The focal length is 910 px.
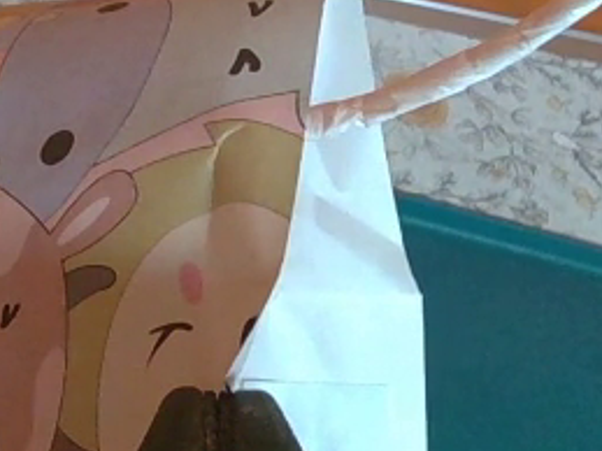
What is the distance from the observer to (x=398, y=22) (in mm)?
550

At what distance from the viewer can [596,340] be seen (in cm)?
46.2

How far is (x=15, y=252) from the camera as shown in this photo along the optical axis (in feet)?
0.462

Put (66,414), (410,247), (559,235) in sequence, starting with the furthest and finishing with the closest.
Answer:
(559,235), (410,247), (66,414)

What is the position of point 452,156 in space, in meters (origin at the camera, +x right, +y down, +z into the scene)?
(0.080, -0.038, 0.501)

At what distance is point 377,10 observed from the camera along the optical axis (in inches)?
21.93

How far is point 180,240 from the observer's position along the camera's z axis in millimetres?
128

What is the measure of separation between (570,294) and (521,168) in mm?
79

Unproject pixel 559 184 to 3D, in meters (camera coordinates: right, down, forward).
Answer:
(0.141, -0.024, 0.521)

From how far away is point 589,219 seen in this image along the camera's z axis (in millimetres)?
514

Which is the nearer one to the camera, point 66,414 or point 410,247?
point 66,414

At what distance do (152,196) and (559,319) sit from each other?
1.187 feet

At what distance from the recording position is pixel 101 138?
14.3cm

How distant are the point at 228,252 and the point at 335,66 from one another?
0.037m

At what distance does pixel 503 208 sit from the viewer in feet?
1.622

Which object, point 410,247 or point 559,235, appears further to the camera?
point 559,235

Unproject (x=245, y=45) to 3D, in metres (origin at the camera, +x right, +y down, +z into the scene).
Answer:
(-0.009, -0.029, 0.144)

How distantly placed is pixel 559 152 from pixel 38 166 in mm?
434

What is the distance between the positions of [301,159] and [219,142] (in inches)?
0.49

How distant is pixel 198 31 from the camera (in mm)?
149

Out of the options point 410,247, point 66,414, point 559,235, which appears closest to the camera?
point 66,414
